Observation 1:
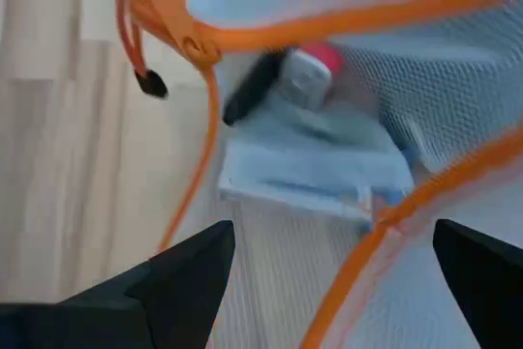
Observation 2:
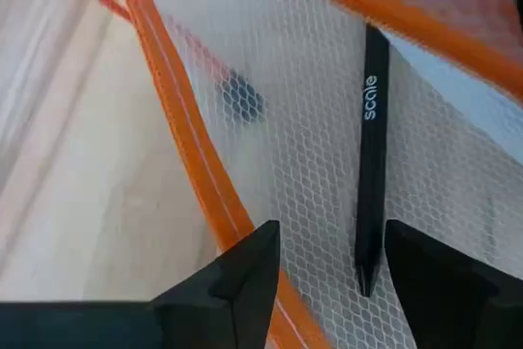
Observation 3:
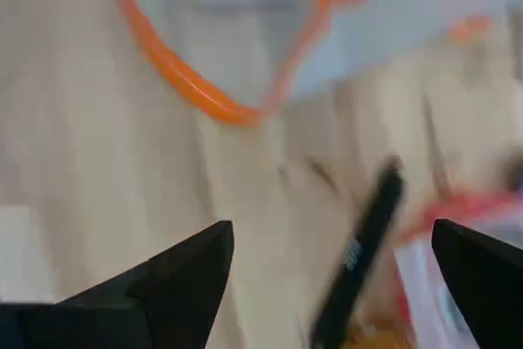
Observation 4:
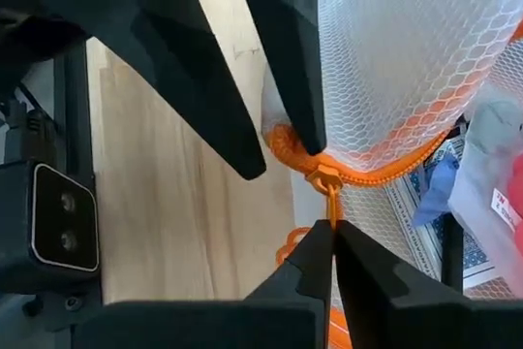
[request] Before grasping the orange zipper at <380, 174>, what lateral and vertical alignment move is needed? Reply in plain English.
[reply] Lining up the fingers on the orange zipper at <380, 174> means moving them 0.015 m right and 0.020 m up.
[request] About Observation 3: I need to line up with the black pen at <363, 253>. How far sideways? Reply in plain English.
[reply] Lining my fingers up with the black pen at <363, 253> takes a sideways move of 0.032 m right.
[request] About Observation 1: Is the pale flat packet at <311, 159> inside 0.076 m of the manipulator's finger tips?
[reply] No
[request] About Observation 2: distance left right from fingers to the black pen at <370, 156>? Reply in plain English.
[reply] The side offset from the fingertips to the black pen at <370, 156> works out to 0.016 m right.
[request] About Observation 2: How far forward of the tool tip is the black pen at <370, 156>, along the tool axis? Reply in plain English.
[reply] Only counting the approach direction, the black pen at <370, 156> is forward of the fingertip plane by 0.022 m.
